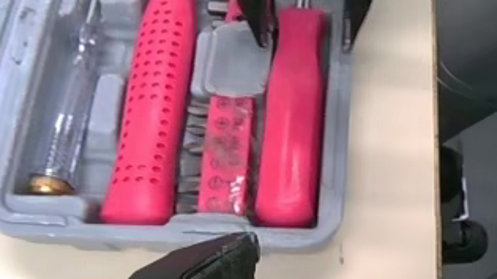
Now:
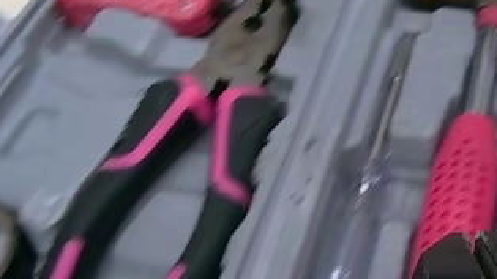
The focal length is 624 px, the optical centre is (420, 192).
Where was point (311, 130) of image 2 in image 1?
[25, 1]
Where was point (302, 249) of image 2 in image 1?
[25, 99]
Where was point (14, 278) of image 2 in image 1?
out of view
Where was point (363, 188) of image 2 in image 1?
[81, 48]
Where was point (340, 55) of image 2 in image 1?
out of view
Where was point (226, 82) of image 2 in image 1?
out of view
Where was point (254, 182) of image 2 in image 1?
out of view
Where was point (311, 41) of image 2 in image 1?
out of view
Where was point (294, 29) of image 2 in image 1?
out of view
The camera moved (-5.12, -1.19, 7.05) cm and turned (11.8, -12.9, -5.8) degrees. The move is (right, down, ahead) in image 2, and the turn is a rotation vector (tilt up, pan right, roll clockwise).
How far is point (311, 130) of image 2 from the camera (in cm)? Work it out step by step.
In image 1: (25, 1)
Lens distortion: too large to triangulate
Depth by eye ≈ 19.3 cm
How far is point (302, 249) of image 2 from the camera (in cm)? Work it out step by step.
In image 1: (25, 99)
Lens distortion: too large to triangulate
Depth by eye ≈ 17.0 cm
